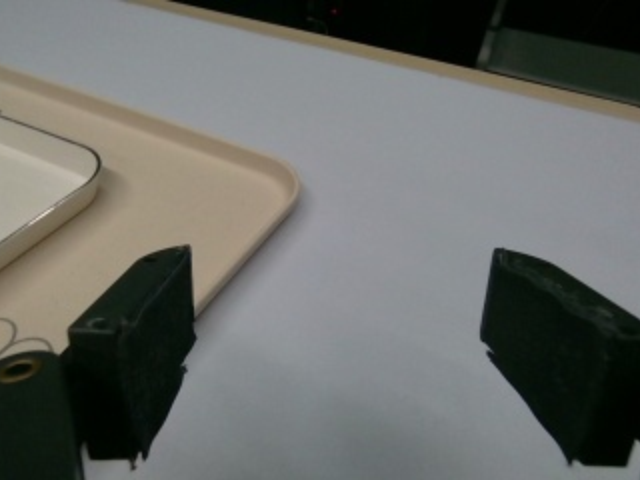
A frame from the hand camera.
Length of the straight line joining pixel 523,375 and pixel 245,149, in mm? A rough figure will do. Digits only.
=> 229
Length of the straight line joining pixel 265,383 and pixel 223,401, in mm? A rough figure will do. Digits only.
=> 18
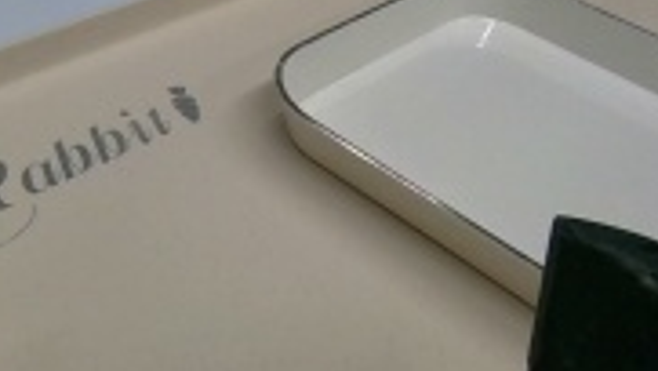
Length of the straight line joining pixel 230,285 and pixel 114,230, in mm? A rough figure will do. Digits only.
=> 37
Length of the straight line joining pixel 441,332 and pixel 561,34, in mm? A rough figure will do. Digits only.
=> 180
